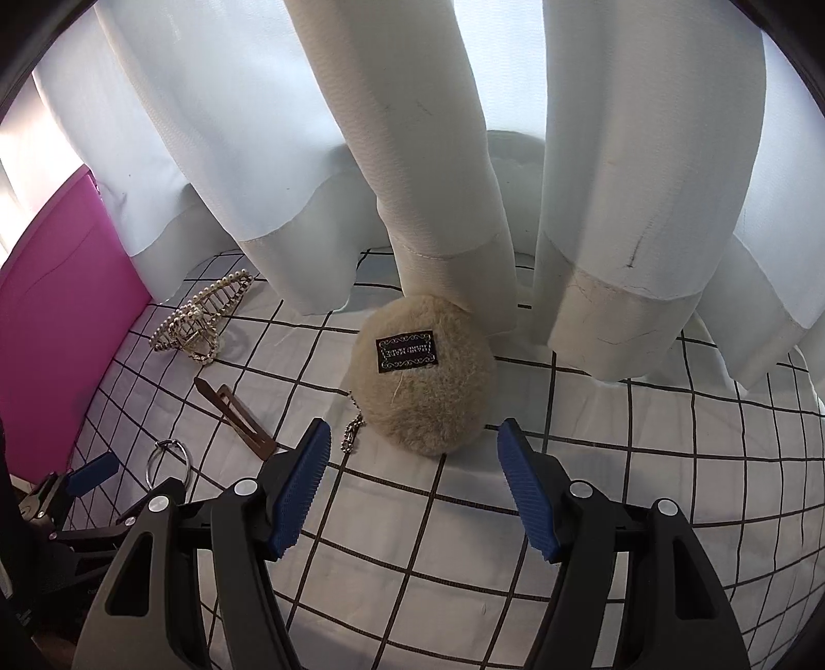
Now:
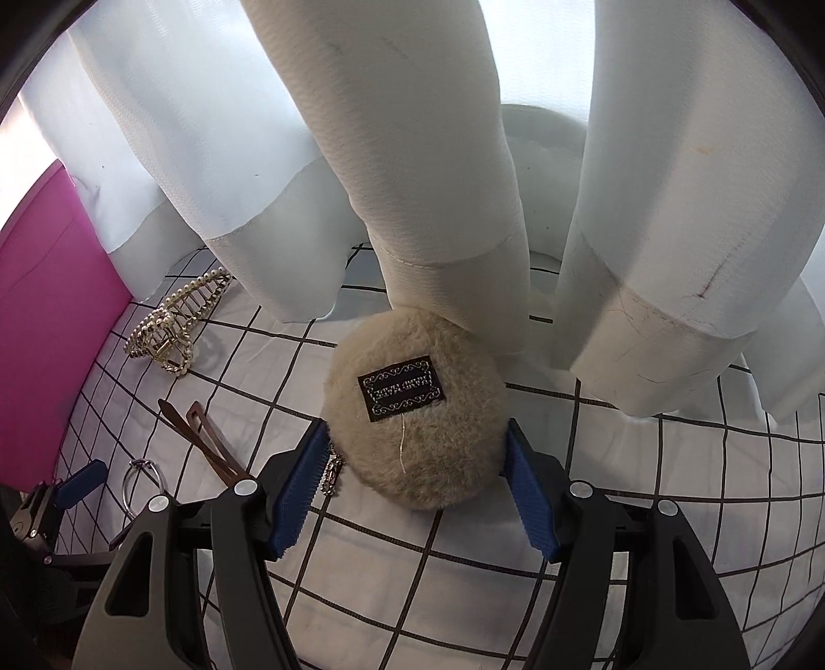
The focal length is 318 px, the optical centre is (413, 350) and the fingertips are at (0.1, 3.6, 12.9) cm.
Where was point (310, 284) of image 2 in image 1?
[327, 282]
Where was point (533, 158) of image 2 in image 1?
[512, 173]
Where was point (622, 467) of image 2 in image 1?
[596, 428]
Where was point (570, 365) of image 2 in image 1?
[547, 340]
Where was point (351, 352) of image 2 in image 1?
[370, 327]
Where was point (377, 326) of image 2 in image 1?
[394, 308]
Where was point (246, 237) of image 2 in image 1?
[278, 239]
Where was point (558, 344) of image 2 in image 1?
[536, 323]
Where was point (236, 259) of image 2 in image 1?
[267, 258]
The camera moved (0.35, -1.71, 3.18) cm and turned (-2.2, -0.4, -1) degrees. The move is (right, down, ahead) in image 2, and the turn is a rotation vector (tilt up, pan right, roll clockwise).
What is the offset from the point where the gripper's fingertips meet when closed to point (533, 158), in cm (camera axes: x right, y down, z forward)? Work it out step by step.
In image 1: (512, 173)
Lens distortion: too large to triangulate
Depth by eye ≈ 12.8 cm
Right of the camera ≈ 5.9 cm
Down from the camera ≈ -9.5 cm
Offset = (right, down, depth) - fingertips = (5.9, -9.5, 12.8) - (0.1, 3.6, 12.9) = (5.8, -13.1, -0.1) cm
Between the fingers? no
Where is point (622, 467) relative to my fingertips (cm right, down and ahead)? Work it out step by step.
In image 1: (596, 428)
Lens distortion: too large to triangulate
Depth by eye ≈ 10.9 cm
Right of the camera ≈ 9.0 cm
Down from the camera ≈ 5.1 cm
Offset = (right, down, depth) - fingertips = (9.0, 5.1, 10.9) - (0.1, 3.6, 12.9) = (8.9, 1.5, -2.0) cm
Between the fingers? no
